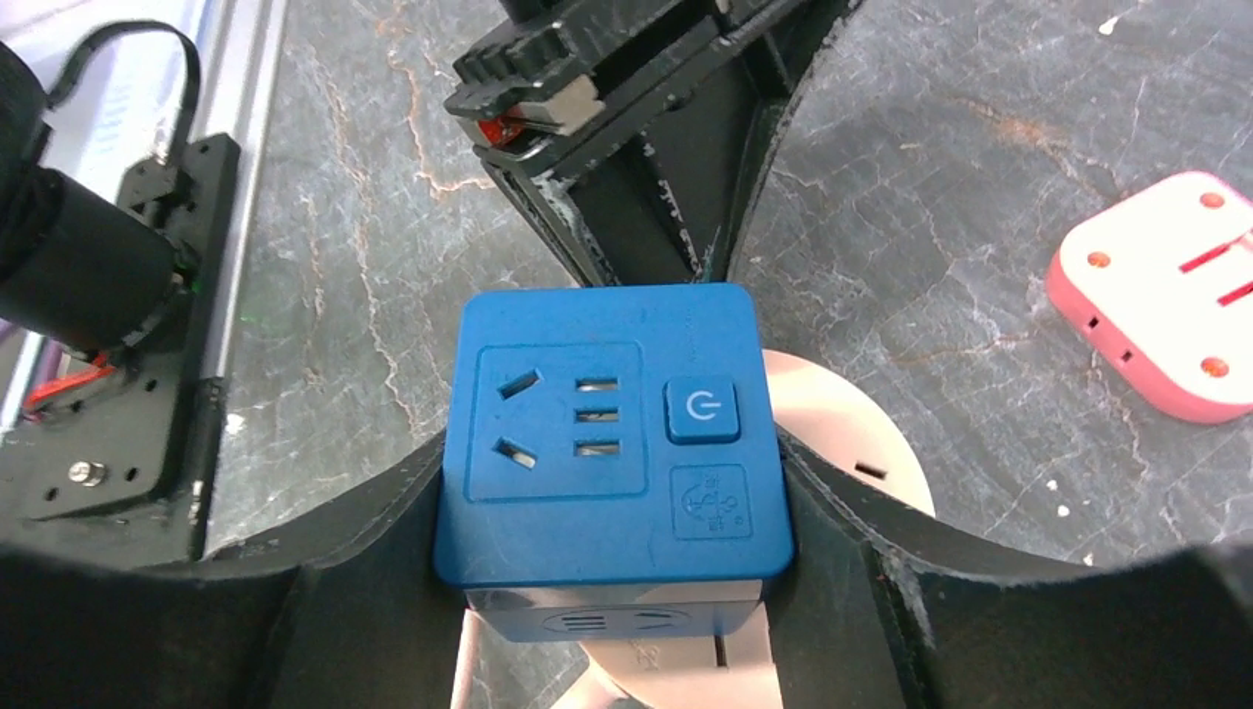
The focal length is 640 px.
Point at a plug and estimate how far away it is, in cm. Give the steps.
Position in the image: (1150, 272)
Edges: (1149, 188), (1149, 402)
Apparent size = 402 − 188 = 214 px
True size ≈ 6.5 cm
Distance from the camera = focal length × true size / apparent size = 640 × 6.5 / 214 = 19.4 cm
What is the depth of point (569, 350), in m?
0.119
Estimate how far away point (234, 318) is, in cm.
29.4
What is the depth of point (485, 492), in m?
0.106
